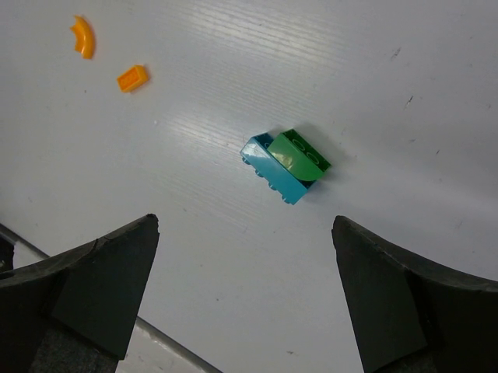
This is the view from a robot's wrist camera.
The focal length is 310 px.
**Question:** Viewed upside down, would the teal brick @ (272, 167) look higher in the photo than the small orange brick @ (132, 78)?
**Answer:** yes

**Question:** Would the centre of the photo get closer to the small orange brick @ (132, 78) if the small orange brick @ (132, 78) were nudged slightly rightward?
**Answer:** yes

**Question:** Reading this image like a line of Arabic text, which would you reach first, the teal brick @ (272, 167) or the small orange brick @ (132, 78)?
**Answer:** the teal brick

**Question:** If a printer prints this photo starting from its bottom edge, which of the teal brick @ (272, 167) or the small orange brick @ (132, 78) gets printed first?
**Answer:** the teal brick

